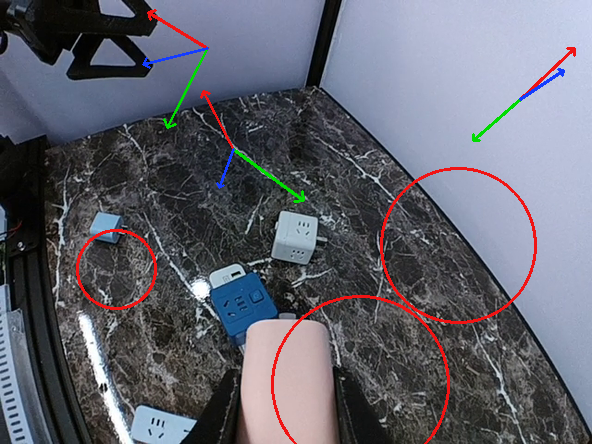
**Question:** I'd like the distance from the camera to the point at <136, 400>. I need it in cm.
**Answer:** 32.1

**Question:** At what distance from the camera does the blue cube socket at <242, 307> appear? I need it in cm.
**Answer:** 33.2

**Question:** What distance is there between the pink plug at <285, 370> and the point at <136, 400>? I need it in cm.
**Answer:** 35.8

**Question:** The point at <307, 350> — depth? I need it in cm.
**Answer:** 8.3

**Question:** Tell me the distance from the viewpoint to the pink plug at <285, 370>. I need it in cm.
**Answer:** 7.8

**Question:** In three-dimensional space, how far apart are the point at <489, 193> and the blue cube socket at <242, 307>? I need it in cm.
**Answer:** 49.3

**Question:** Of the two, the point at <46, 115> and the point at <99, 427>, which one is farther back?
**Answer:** point at <46, 115>

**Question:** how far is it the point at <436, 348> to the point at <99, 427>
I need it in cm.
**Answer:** 48.9

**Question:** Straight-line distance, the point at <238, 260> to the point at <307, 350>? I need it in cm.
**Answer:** 39.4

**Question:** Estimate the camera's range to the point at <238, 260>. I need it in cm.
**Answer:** 46.8

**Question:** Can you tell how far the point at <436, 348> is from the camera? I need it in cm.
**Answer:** 42.9

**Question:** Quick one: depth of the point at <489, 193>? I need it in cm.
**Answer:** 51.8

